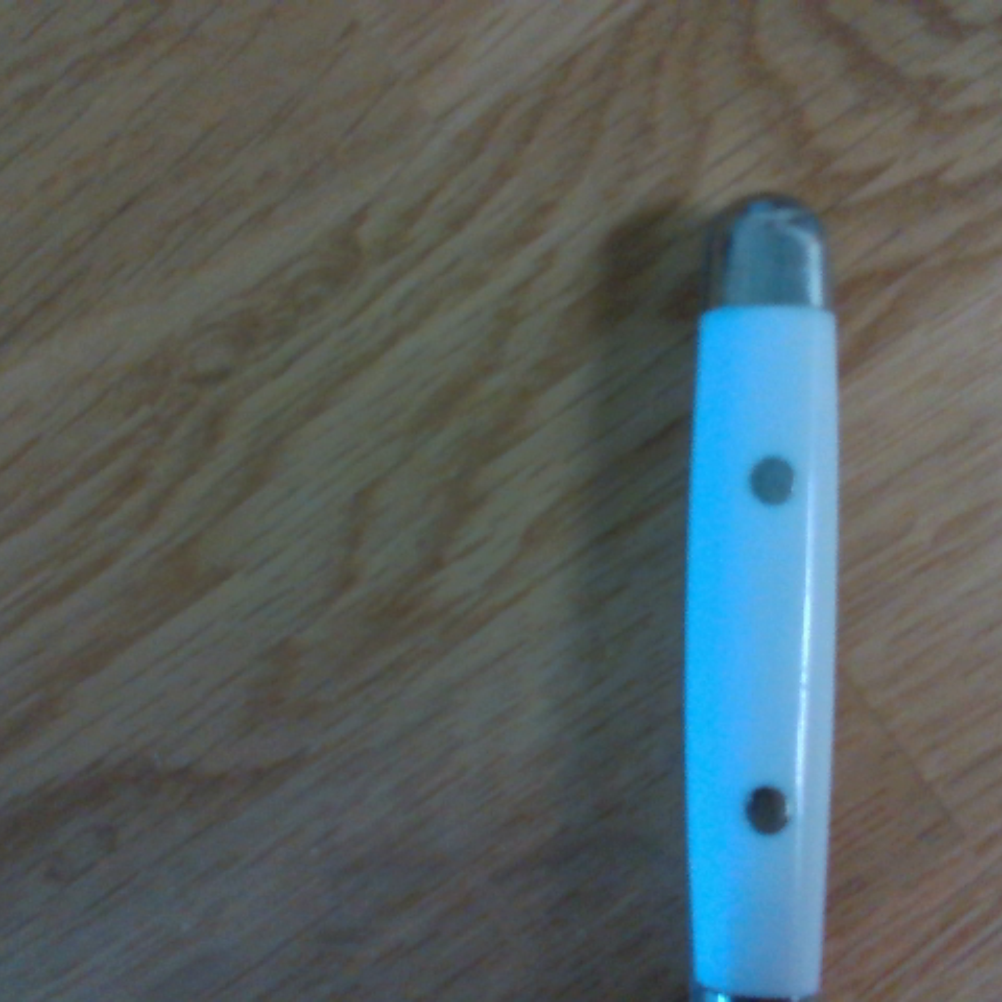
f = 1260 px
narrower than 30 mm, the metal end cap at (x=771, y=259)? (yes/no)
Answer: Yes.
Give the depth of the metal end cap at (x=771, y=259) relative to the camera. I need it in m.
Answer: Roughly 0.136 m.
